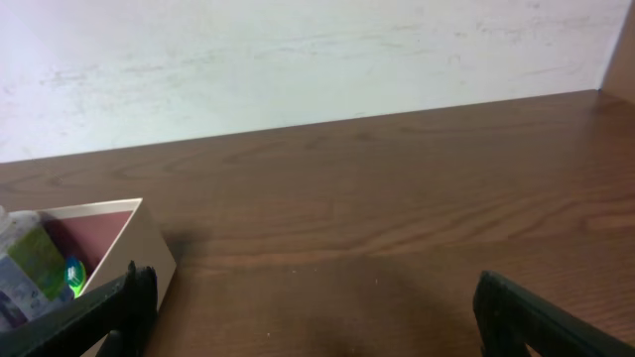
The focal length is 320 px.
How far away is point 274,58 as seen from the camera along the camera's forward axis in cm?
54.6

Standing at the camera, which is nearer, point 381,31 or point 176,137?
point 381,31

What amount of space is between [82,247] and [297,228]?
218mm

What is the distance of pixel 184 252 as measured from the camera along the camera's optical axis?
0.361 m

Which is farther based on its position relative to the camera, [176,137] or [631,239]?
[176,137]

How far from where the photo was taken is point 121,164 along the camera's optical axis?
56.9 cm

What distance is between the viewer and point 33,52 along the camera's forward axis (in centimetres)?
52.9

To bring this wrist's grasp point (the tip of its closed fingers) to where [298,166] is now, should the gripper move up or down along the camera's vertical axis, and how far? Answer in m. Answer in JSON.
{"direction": "up", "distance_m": 0.052}

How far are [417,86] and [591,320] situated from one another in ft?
1.434

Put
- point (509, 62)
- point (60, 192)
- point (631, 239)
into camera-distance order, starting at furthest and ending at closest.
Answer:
point (509, 62) > point (60, 192) > point (631, 239)

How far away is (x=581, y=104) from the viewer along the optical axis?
56.0cm

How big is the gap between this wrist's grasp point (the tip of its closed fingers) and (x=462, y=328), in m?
0.212

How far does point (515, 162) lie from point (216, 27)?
0.492 m

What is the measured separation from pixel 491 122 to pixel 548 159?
0.129 meters

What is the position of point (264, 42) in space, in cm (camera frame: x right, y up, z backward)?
(-8.3, 22.4, -53.2)

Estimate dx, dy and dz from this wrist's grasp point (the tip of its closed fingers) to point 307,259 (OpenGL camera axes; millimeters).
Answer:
(-7, -50, -236)

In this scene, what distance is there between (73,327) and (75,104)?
0.661 m

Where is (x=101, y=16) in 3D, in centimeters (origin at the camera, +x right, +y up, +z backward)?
(-33.6, 25.4, -50.2)

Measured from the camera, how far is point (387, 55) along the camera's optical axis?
1.805ft

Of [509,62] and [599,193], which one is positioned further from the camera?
[509,62]

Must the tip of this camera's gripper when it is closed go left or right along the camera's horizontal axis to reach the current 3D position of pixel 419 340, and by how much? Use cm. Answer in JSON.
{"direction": "right", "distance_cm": 8.1}

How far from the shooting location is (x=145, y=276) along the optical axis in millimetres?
91

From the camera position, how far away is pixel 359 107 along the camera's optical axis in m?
0.602

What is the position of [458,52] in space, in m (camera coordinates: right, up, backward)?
(0.249, 0.216, -0.552)

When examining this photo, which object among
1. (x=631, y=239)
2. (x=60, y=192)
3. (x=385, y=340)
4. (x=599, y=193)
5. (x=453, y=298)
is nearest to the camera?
(x=385, y=340)

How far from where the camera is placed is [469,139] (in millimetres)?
500

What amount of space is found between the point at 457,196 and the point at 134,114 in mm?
564
